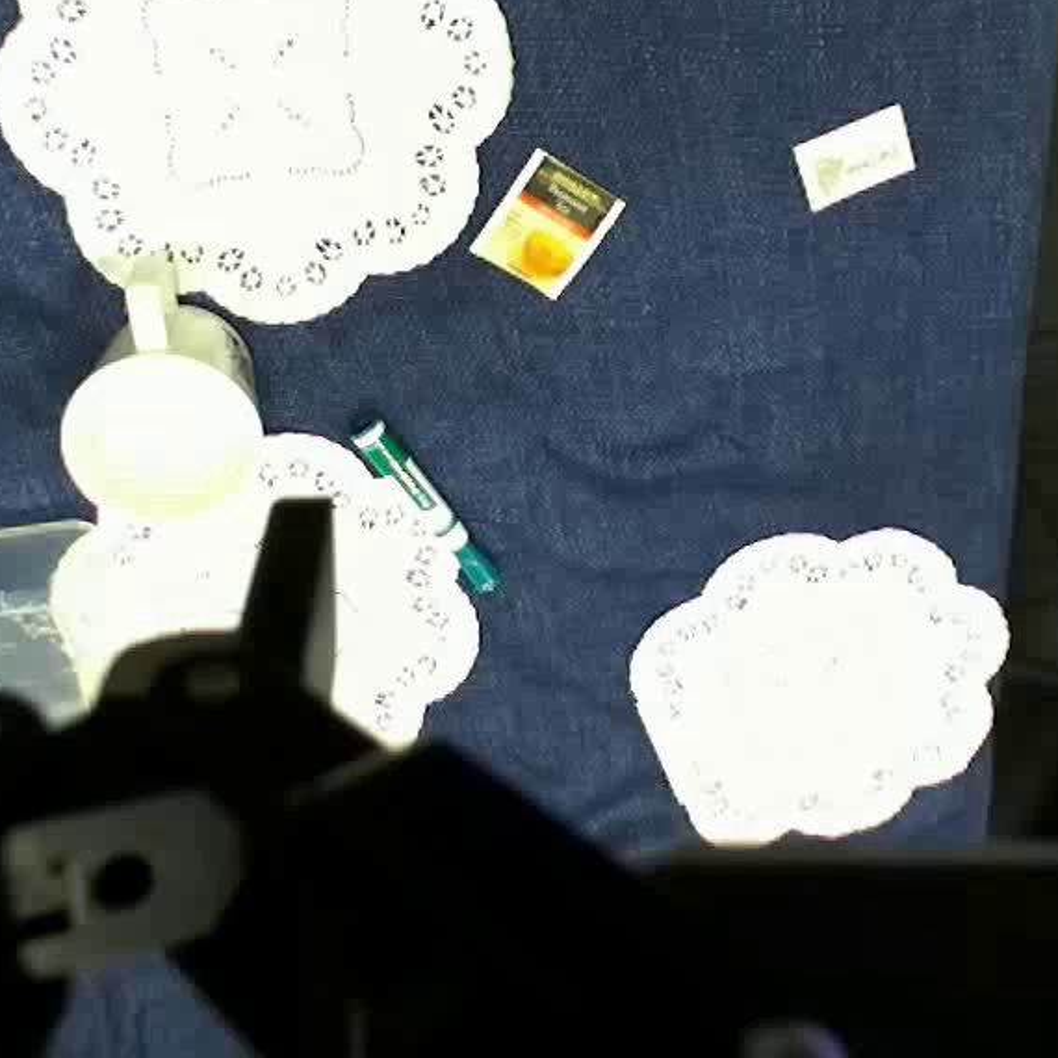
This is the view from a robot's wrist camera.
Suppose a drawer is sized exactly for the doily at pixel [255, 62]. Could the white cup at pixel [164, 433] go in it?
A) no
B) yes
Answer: B)
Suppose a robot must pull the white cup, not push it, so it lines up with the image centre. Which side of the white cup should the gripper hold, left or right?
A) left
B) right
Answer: B)
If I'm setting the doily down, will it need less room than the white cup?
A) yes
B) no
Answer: B)
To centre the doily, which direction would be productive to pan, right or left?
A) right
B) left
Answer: B)
